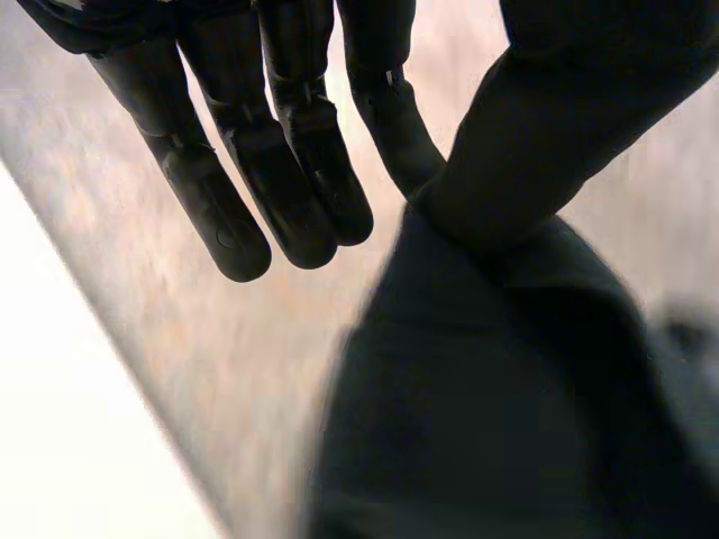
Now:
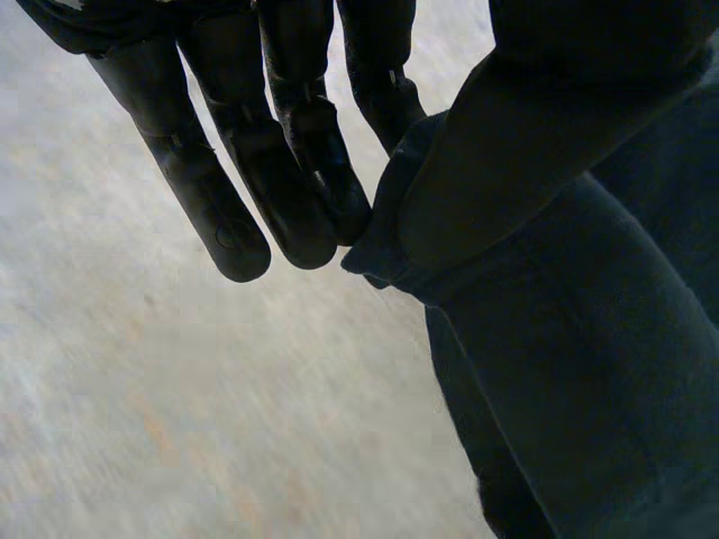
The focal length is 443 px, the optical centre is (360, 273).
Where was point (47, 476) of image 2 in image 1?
[191, 350]
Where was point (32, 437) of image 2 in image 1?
[171, 316]
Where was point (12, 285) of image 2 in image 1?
[134, 186]
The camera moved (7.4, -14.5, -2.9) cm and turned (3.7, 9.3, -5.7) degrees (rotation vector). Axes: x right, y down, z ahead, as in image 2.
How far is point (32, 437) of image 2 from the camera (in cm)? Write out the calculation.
Match in image 1: (171, 316)
Lens distortion: small
Without the rotation = (171, 316) rotated by (-3.7, -9.3, 5.7) degrees = (72, 326)
Parallax in y = 326 - 437 = -111 px
Pixels from centre = 326 - 273 = 53 px
Depth = (focal length * move down - pixels from centre * move ahead) / parallax = (443 * (-14.5) - 53 * (-2.9)) / (-111) = (-6423.5 - (-153.7)) / (-111) = -6269.8 / (-111) = 56.5 cm
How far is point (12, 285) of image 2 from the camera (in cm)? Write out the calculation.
Match in image 1: (134, 186)
Lens distortion: small
Without the rotation = (134, 186) rotated by (-3.7, -9.3, 5.7) degrees = (48, 180)
Parallax in y = 180 - 285 = -105 px
Pixels from centre = 180 - 273 = -93 px
Depth = (focal length * move down - pixels from centre * move ahead) / parallax = (443 * (-14.5) - (-93) * (-2.9)) / (-105) = (-6423.5 - 269.7) / (-105) = -6693.2 / (-105) = 63.7 cm
